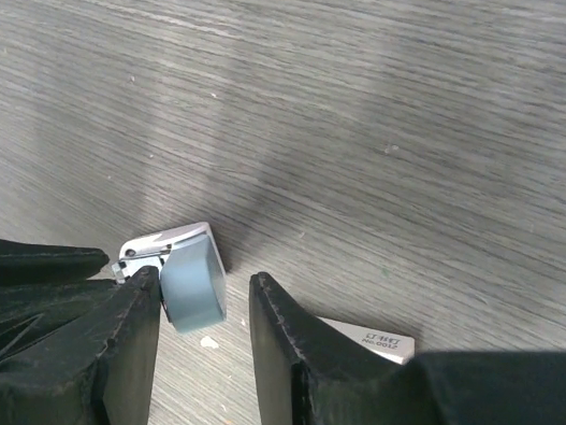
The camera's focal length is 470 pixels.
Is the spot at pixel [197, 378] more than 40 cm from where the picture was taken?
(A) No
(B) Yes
A
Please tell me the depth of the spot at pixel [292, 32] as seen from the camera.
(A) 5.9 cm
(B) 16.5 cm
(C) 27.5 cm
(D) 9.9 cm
B
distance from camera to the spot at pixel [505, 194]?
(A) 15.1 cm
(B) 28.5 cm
A
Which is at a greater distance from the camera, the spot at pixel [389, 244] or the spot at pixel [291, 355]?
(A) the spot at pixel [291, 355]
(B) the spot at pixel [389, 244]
B
